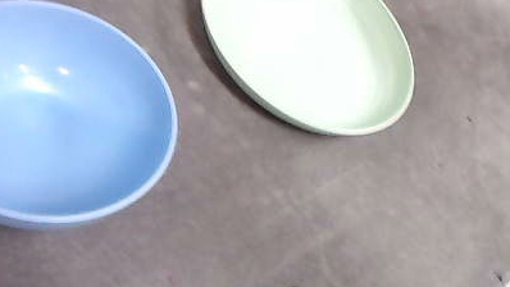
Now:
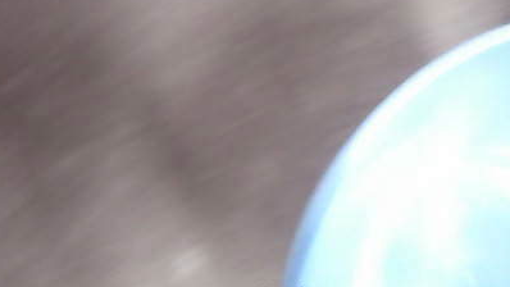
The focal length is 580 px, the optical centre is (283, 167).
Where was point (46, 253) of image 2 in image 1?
out of view
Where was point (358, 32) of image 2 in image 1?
out of view
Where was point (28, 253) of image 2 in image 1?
out of view
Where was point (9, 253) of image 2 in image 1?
out of view
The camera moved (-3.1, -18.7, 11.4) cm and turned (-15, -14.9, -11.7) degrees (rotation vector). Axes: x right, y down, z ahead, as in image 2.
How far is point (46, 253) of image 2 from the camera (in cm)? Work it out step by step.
Match in image 1: out of view, so can't triangulate
Estimated depth ≈ 22.0 cm
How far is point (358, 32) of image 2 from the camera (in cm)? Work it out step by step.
Match in image 1: out of view, so can't triangulate
Estimated depth ≈ 27.5 cm
